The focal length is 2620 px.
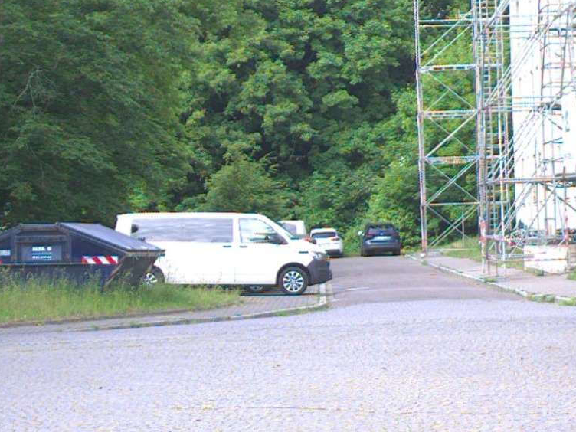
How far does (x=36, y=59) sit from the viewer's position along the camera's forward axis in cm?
7916

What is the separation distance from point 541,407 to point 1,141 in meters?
56.1

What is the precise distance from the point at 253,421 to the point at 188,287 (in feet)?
94.2

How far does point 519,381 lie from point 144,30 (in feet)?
179

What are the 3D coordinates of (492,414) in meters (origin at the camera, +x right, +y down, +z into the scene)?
(1.62, 1.56, 20.79)

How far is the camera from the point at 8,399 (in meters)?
24.5

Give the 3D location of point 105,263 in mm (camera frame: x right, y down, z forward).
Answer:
(-3316, 850, 47782)

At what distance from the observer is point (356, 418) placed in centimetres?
2064

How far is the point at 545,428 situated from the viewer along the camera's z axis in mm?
19158

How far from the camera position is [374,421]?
66.1 ft

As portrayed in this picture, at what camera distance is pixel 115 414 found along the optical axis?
2181 centimetres

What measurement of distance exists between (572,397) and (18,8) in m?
55.2

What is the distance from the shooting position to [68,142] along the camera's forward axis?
256 feet

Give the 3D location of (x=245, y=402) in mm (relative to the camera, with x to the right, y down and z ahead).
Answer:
(-373, 1625, 23033)

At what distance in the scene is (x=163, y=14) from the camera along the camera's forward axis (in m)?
78.8

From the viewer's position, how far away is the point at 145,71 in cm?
7748
